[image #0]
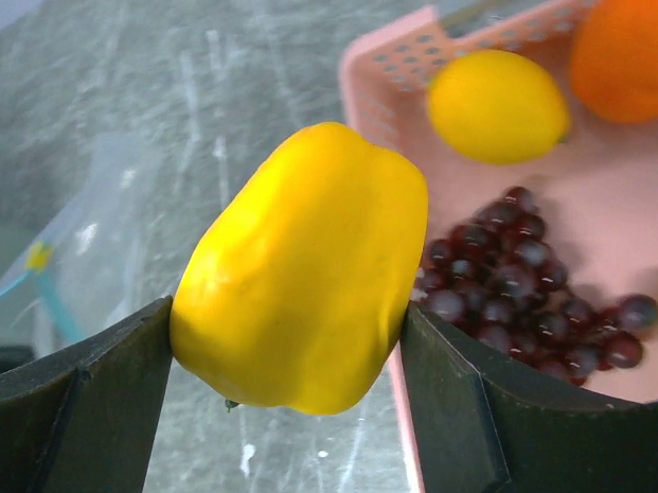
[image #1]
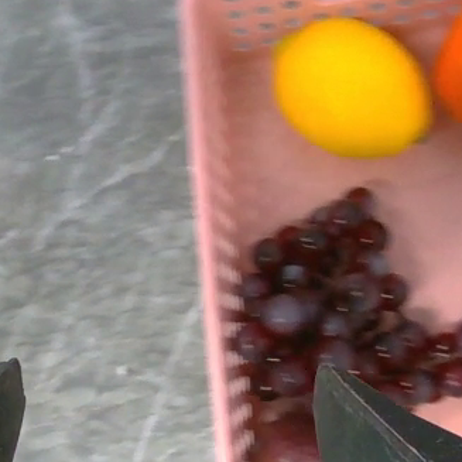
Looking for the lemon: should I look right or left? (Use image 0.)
Right
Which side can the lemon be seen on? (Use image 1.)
Right
